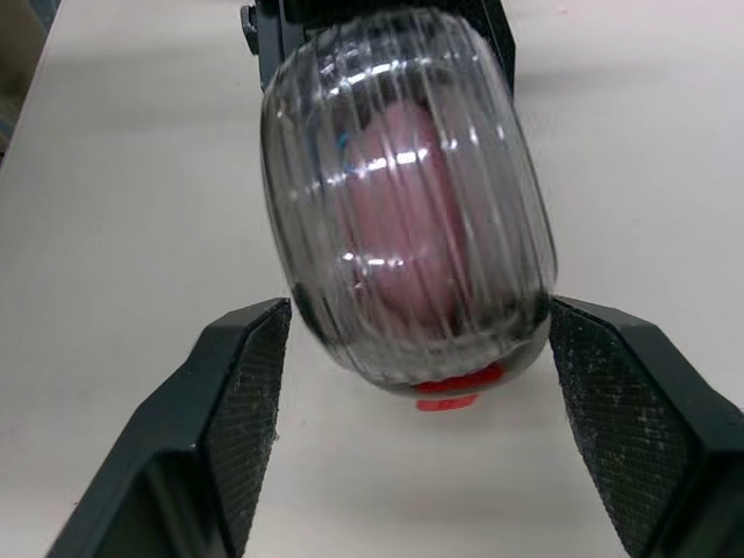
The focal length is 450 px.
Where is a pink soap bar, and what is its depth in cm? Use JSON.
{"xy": [407, 220], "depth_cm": 8.4}
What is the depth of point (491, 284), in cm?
8.5
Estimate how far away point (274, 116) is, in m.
0.095
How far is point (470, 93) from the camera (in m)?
0.087
